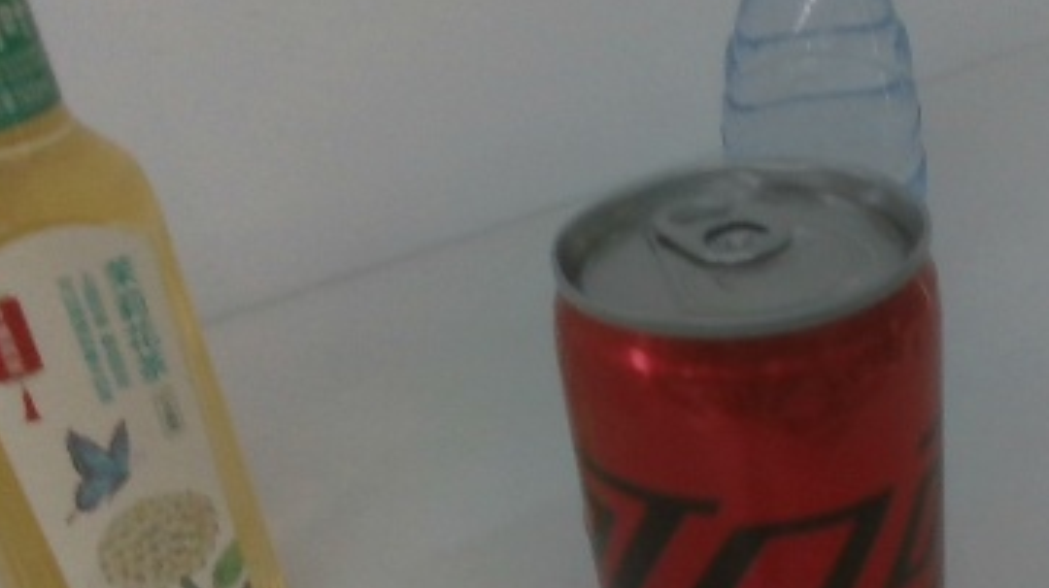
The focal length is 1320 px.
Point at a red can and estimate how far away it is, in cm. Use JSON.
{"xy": [744, 310], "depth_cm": 17.3}
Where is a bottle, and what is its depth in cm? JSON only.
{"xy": [1, 225], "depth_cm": 26.9}
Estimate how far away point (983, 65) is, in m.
0.732
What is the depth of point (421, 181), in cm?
57.5
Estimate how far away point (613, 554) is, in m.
0.197
